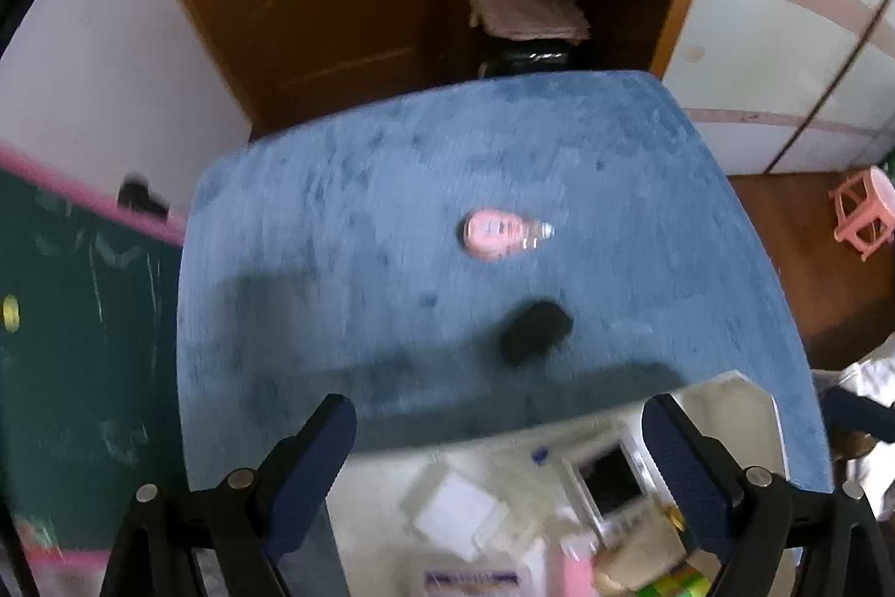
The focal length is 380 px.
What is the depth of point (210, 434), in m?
0.28
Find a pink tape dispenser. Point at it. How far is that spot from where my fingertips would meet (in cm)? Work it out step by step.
Where the fingertips would meet: at (494, 393), depth ≈ 13.1 cm
Pink tape dispenser: at (492, 233), depth ≈ 33.3 cm
Ahead = object depth − fingertip depth = 33.3 − 13.1 = 20.2 cm
Right of the fingertips ≈ -0.2 cm
Down from the fingertips ≈ -8.8 cm
Total distance = √(ahead² + right² + down²) = √(20.2² + (-0.2)² + (-8.8)²) = 22.0 cm
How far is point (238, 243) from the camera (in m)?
0.35
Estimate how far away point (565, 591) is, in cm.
22.5
